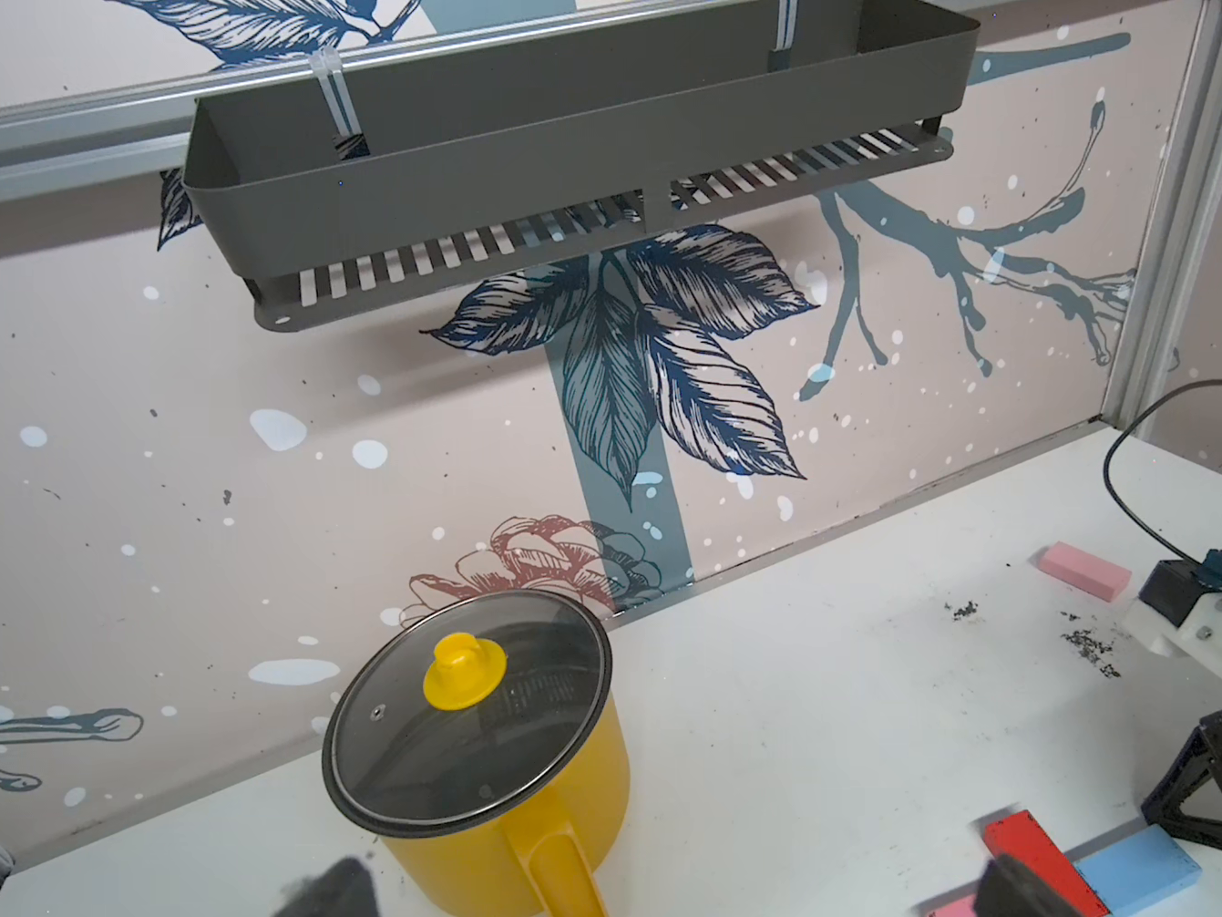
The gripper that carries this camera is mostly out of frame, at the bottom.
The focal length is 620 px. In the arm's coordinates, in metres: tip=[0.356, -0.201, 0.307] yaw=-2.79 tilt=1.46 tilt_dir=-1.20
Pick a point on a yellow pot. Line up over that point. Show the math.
Yellow pot: at (500, 832)
Going straight down, the gripper lands: below the image
Gap right in the image ≈ -0.114 m
Gap up in the image ≈ 0.130 m
Image right, in the arm's axes = (cos(yaw), sin(yaw)) = (cos(-2.79), sin(-2.79)) = (-0.939, -0.344)
Image up, in the arm's axes = (-sin(yaw), cos(yaw)) = (0.344, -0.939)
Move = gap right · image right + gap up · image up = -0.114 · (-0.939, -0.344) + 0.130 · (0.344, -0.939) = (0.152, -0.083) m
New position = tip + move = (0.356, -0.201) + (0.152, -0.083) = (0.508, -0.284) m
Distance to move = √(0.152² + (-0.083)²) = 0.173 m
Lined up before moving (within 0.02 m)? 0.173 ≥ 0.02, so no
